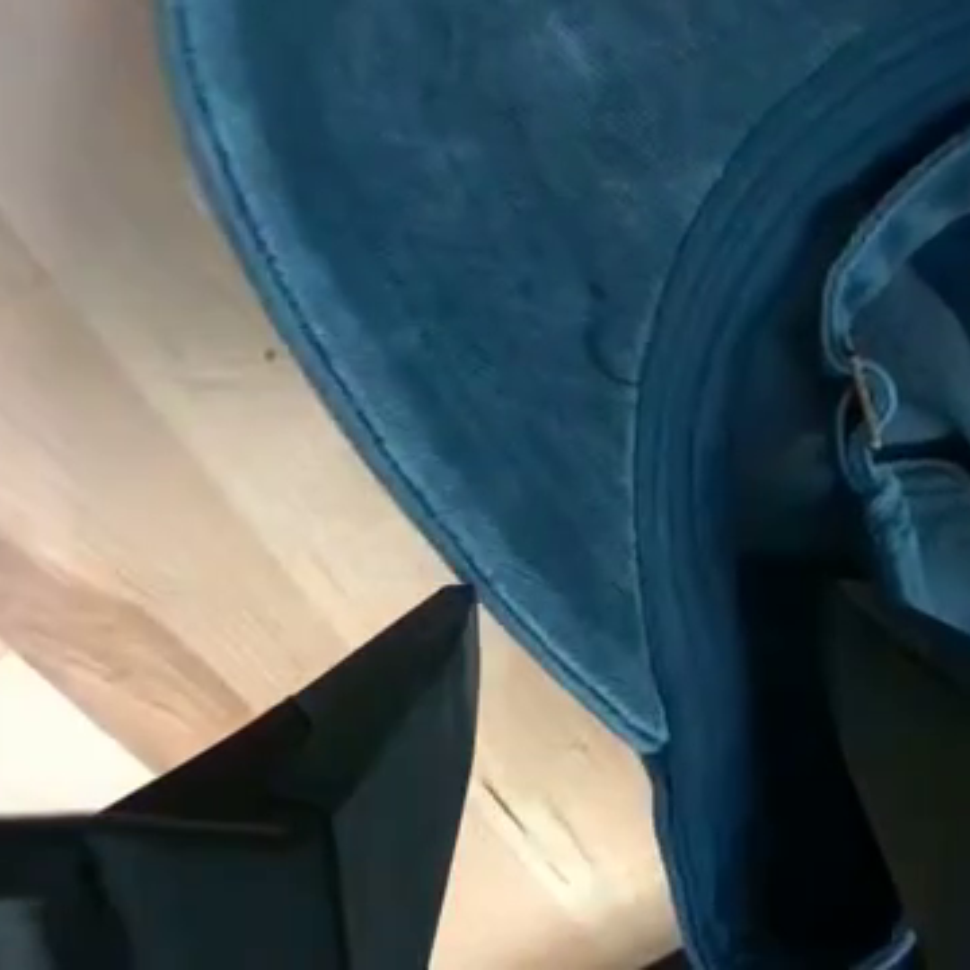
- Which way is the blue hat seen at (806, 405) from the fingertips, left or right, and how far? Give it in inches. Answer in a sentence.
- It comes to 1 inch to the right.
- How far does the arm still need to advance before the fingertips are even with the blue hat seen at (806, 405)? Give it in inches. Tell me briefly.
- About 2 inches, forward only.
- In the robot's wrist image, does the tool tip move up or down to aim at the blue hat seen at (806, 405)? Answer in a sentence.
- Move up in the image.
